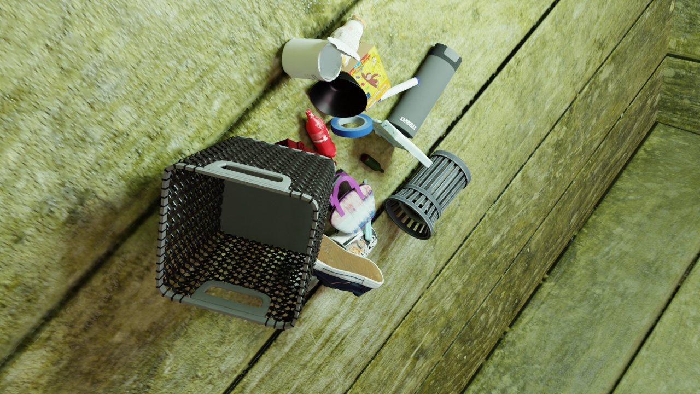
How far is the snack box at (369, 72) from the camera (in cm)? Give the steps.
Edges: (359, 43), (386, 90)
Actual span across the line of sight: about 12.4 cm
Apparent span = sqrt((386 - 359)^2 + (90 - 43)^2) = 54 px
Focal length: about 500 px
Distance = focal length * actual span / apparent span = 500 * 12.4 / 54 = 114.8 cm
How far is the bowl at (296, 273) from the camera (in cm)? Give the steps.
Edges: (296, 255), (296, 295)
Actual span across the line of sight: about 10.0 cm
Apparent span = 295 - 255 = 40 px
Distance = focal length * actual span / apparent span = 500 * 10.0 / 40 = 125.0 cm
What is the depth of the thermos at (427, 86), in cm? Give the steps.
Edges: (450, 48), (399, 129)
Actual span across the line of sight: about 24.8 cm
Apparent span = sqrt((450 - 399)^2 + (129 - 48)^2) = 96 px
Distance = focal length * actual span / apparent span = 500 * 24.8 / 96 = 129.2 cm
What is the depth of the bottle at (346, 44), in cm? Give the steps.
Edges: (341, 26), (359, 60)
Actual span across the line of sight: about 8.1 cm
Apparent span = sqrt((359 - 341)^2 + (60 - 26)^2) = 38 px
Distance = focal length * actual span / apparent span = 500 * 8.1 / 38 = 106.6 cm
